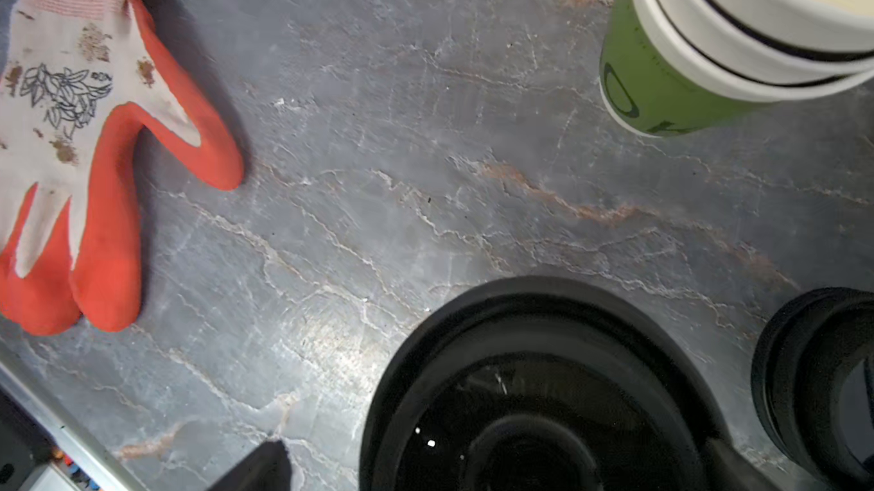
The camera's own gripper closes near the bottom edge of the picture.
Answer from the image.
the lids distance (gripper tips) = 18.8cm
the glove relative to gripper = 22.0cm to the left, 3.5cm up, 15.5cm forward
